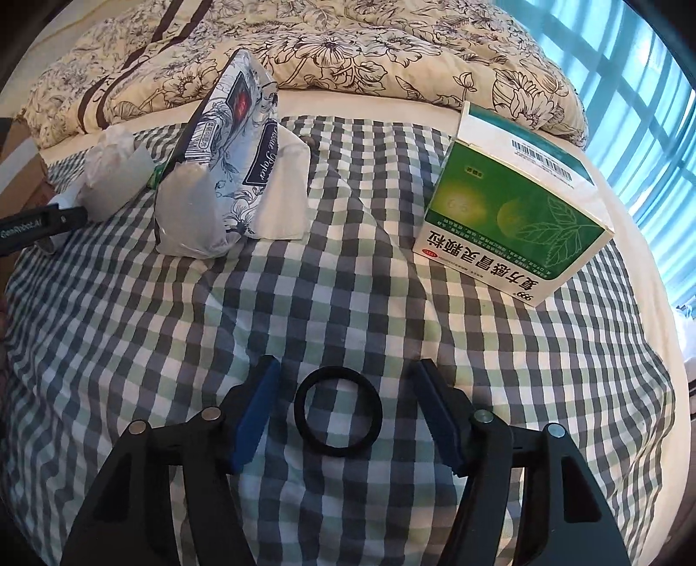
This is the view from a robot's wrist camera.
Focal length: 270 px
shallower of the tissue pack at (231,144) and the spot at (255,402) - the spot at (255,402)
the spot at (245,113)–the spot at (255,402) distance - 14cm
camera range to the green medicine box at (513,218) - 10cm
the spot at (364,147) depth value - 20cm
